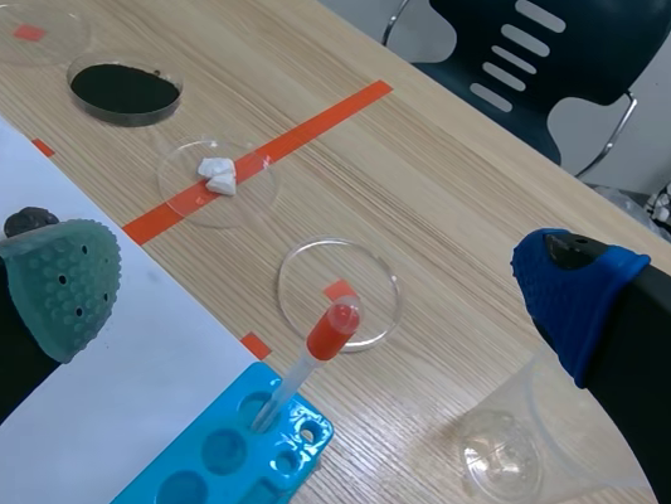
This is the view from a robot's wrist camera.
larger camera distance the spot at (607, 498) or the spot at (552, 126) = spot at (552, 126)
farther from lens, the spot at (470, 13) or the spot at (480, 326) = spot at (470, 13)
depth reading for the spot at (122, 200) (inches) = 14.0
farther item, the spot at (526, 124) vs the spot at (298, 441) = spot at (526, 124)
est. distance the spot at (526, 124) to the spot at (552, 126) (inches) = 19.4
the spot at (480, 326) / the spot at (122, 200) distance (inches) = 11.0
